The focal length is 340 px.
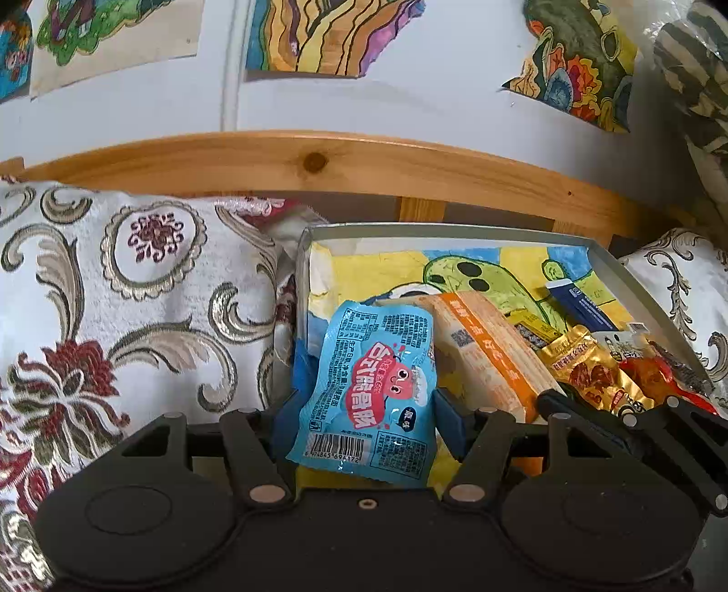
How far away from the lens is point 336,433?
0.132 metres

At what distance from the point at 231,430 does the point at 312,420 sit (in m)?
0.057

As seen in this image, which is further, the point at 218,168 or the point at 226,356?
the point at 218,168

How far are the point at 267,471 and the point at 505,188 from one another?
1.102 feet

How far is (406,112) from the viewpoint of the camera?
31.7cm

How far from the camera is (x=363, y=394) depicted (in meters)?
0.140

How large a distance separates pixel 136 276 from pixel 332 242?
0.605 feet

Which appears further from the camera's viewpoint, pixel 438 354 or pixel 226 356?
pixel 438 354

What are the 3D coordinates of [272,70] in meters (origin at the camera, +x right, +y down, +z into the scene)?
(-0.096, -0.245, 0.269)

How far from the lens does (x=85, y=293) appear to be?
13.1 centimetres

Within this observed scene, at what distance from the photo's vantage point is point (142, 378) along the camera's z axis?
5.17 inches

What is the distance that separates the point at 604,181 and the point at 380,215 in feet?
1.185

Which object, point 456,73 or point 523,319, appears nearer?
point 523,319

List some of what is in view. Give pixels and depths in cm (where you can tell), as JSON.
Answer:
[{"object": "red packet", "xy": [660, 378]}, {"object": "grey tray", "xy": [455, 230], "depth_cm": 32.6}, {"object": "wooden rail", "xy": [319, 164], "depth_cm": 27.4}, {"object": "orange-striped cracker pack", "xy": [482, 351], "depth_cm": 17.6}, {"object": "dark blue sachet", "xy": [578, 305], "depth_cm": 27.8}, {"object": "light blue snack packet", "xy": [369, 387], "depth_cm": 14.2}]

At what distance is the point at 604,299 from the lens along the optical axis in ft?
1.017

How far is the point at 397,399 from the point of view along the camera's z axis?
13.8 centimetres

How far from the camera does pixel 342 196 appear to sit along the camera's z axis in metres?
0.294

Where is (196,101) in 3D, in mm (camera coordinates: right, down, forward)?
(-178, -220, 270)
